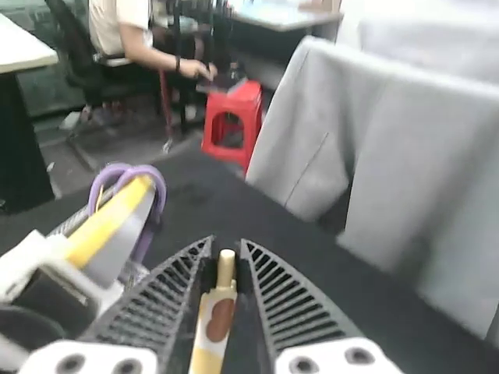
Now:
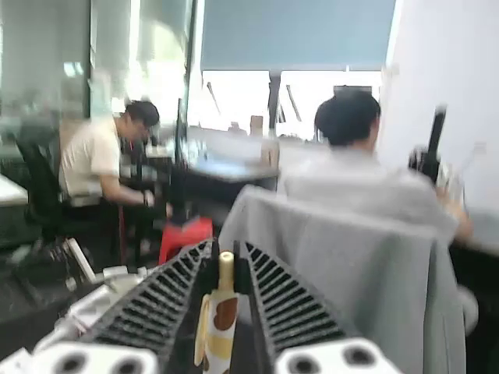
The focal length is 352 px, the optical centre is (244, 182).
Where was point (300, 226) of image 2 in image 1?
[376, 92]
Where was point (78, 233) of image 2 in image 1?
[122, 96]
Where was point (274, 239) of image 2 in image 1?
[338, 114]
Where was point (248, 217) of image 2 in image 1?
[306, 82]
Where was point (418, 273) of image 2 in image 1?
out of view
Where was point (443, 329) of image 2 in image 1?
out of view
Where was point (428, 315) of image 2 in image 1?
out of view
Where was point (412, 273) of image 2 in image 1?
out of view
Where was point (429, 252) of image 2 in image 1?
out of view
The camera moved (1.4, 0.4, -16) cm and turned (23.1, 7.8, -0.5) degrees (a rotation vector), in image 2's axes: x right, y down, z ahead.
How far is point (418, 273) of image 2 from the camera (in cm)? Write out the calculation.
Match in image 1: out of view, so can't triangulate
Depth ≈ 67.2 cm
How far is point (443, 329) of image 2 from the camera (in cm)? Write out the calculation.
Match in image 1: out of view, so can't triangulate
Depth ≈ 67.5 cm
